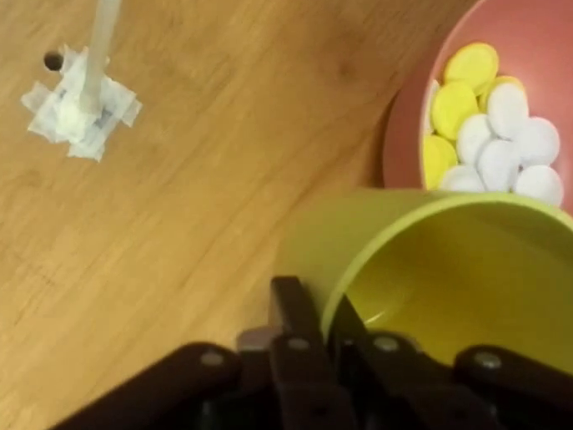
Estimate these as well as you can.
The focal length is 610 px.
Prompt: Find the depth of the point at (412,134).
[a] 28.5 cm [b] 13.3 cm [c] 61.2 cm
Response: a

Prompt: What's the range from the camera to the point at (193,134)?
[a] 30.0 cm [b] 58.0 cm
Response: a

Prompt: Between the point at (428,340) and the point at (159,282), which is nearer the lens?
[a] the point at (428,340) [b] the point at (159,282)
Response: a

Prompt: Determine whether the point at (199,267) is located at a distance greater than 70 cm from the camera.
[a] Yes [b] No
Response: b

Prompt: I'd like the distance from the camera to the point at (415,106).
[a] 29.1 cm [b] 19.1 cm [c] 12.5 cm [d] 8.1 cm
Response: a

Prompt: Distance of the point at (415,106) relative to the point at (159,282)?
[a] 4.9 cm [b] 14.3 cm [c] 2.9 cm [d] 8.4 cm
Response: b

Prompt: i need the depth for the point at (302,138)
[a] 32.6 cm [b] 57.6 cm
Response: a

